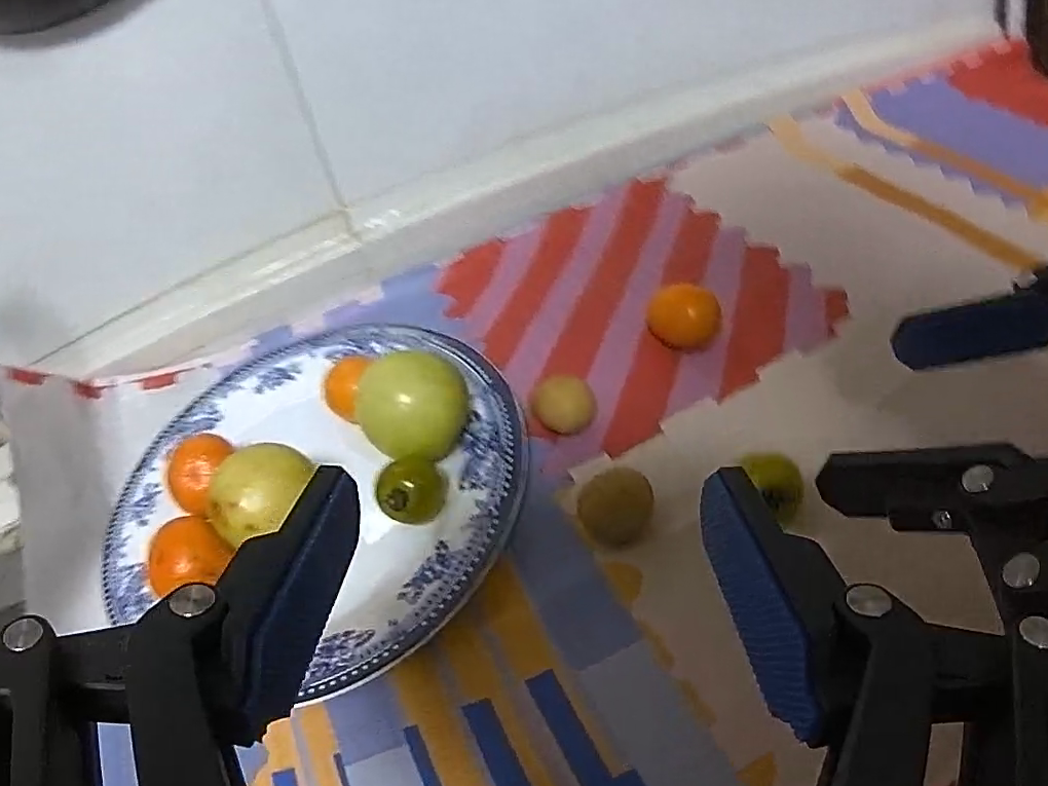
Q1. Camera distance of the blue-and-white plate? No need to be exact. Tell me briefly.
A1. It's roughly 9 inches from the lens.

